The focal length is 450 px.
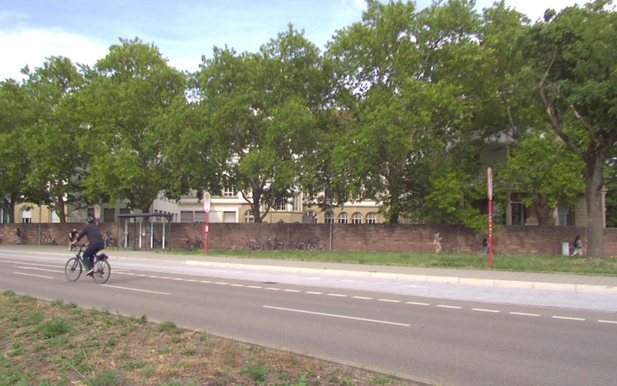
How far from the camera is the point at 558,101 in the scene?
66.7 feet

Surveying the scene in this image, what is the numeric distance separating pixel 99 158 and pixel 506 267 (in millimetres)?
33356

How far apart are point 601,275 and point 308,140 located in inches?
827

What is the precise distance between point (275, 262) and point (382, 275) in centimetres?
728

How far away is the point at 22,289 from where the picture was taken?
433 inches

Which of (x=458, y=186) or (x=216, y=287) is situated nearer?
(x=216, y=287)

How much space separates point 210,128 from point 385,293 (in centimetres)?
2628

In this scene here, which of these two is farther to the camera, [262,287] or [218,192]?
[218,192]

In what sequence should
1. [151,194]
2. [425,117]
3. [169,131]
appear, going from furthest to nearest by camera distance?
1. [151,194]
2. [169,131]
3. [425,117]

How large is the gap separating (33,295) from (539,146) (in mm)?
30775

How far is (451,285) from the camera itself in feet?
47.4

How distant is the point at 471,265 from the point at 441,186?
1504 cm

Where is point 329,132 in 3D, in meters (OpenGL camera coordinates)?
(1.64, 4.81, -37.99)

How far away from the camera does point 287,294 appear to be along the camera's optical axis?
12.0 meters

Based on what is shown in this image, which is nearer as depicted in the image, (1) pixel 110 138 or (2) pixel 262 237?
(1) pixel 110 138

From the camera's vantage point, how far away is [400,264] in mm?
19279

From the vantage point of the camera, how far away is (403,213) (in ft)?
124

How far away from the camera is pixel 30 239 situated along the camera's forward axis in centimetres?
4394

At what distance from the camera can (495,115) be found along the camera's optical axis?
39996 mm

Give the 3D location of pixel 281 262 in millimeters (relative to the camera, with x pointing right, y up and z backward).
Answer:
(-1348, -3289, -21854)

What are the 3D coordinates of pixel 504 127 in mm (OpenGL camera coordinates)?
(17121, 5572, -42567)

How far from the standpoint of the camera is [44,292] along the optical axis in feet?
33.9

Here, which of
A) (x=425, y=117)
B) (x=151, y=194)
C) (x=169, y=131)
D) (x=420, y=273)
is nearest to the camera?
(x=420, y=273)
